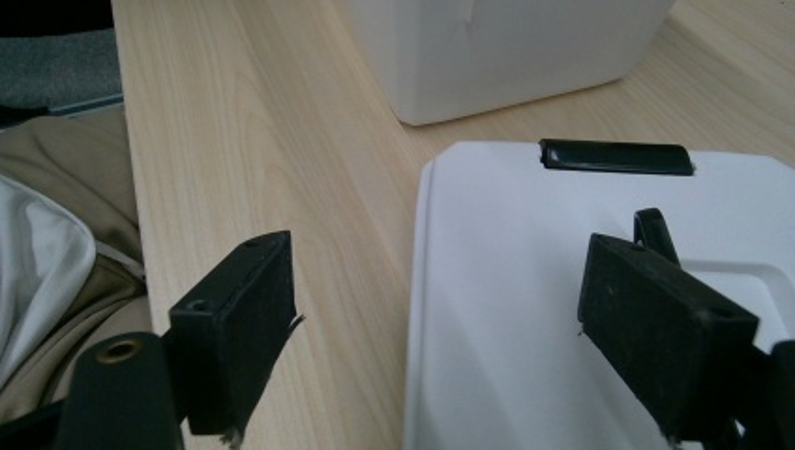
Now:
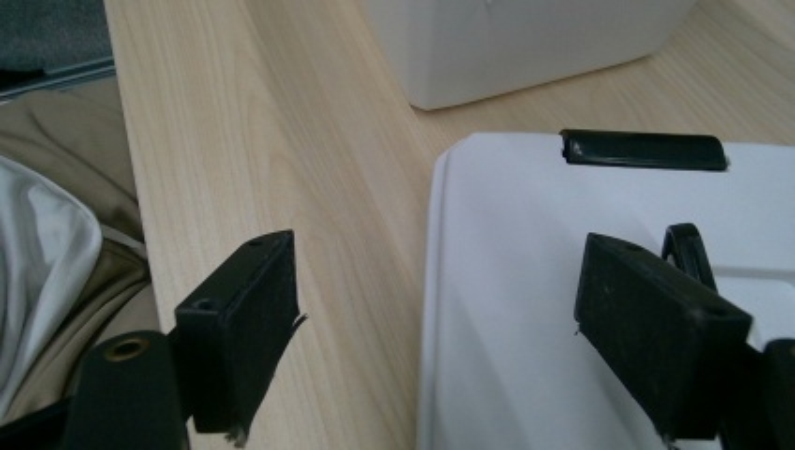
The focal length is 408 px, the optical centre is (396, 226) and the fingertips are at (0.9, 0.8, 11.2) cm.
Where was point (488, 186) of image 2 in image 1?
[472, 189]
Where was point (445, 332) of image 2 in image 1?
[431, 329]
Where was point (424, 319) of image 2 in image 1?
[411, 316]
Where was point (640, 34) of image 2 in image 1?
[609, 58]
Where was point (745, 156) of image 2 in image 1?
[710, 163]
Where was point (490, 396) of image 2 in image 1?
[476, 388]
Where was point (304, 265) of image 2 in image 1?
[297, 267]
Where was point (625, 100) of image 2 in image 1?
[599, 118]
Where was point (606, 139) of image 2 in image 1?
[581, 147]
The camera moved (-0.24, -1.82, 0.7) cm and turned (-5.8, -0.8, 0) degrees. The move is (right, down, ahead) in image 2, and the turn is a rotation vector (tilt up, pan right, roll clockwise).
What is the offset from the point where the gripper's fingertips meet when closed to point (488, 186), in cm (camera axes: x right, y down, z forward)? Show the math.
Match in image 1: (472, 189)
Lens distortion: small
With the camera's turn undone = (472, 189) rotated by (5.8, 0.8, 0) degrees = (479, 147)
Shift in y = 147 - 186 = -39 px
Pixels from centre = 147 - 226 = -79 px
Depth = (focal length · move down - pixels from centre · move ahead) / shift = (408 · (-1.82) - (-79) · 0.7) / (-39) = (-742.56 - (-55.3)) / (-39) = -687.26 / (-39) = 17.6 cm
Right of the camera = (x - centre x) · depth / focal length = (488 - 396) · 17.6 / 408 = 4.0 cm
Down from the camera = (y - centre y) · depth / focal length = (186 - 226) · 17.6 / 408 = -1.7 cm
Offset = (right, down, depth) - fingertips = (4.0, -1.7, 17.6) - (0.9, 0.8, 11.2) = (3.1, -2.5, 6.4) cm
If I closed now, would that point be between the fingertips? no
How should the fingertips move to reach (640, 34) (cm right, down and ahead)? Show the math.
Match in image 1: (609, 58)
Lens distortion: small
With the camera's turn undone = (609, 58) rotated by (5.8, 0.8, 0) degrees = (627, 6)
Shift in y = 6 - 34 = -28 px
Pixels from centre = 6 - 226 = -220 px
Depth = (focal length · move down - pixels from centre · move ahead) / shift = (408 · (-1.82) - (-220) · 0.7) / (-28) = (-742.56 - (-154)) / (-28) = -588.56 / (-28) = 21.0 cm
Right of the camera ≈ 12.7 cm
Down from the camera ≈ -10.0 cm
Offset = (right, down, depth) - fingertips = (12.7, -10.0, 21.0) - (0.9, 0.8, 11.2) = (11.8, -10.8, 9.8) cm
If I closed now, would that point be between the fingertips? no
